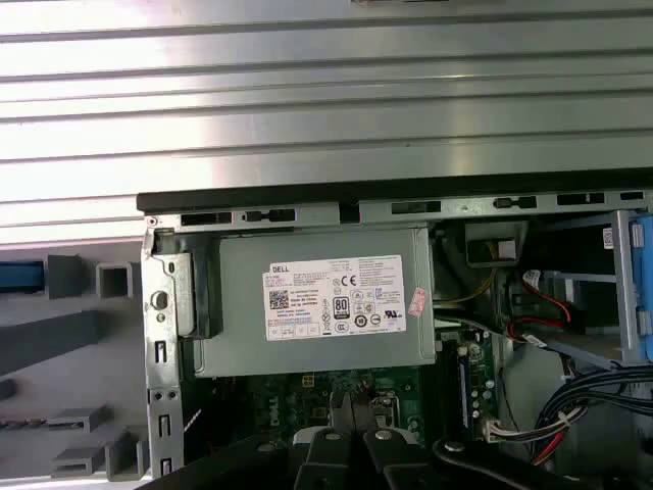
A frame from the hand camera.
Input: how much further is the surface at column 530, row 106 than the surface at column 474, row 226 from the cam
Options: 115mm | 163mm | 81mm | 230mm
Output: 163mm
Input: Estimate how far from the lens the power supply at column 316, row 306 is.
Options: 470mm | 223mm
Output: 223mm
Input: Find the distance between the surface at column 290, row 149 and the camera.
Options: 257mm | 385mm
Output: 385mm
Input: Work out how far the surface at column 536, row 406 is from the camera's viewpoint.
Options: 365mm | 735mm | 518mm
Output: 365mm
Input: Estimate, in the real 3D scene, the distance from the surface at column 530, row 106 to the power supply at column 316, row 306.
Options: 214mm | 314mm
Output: 314mm
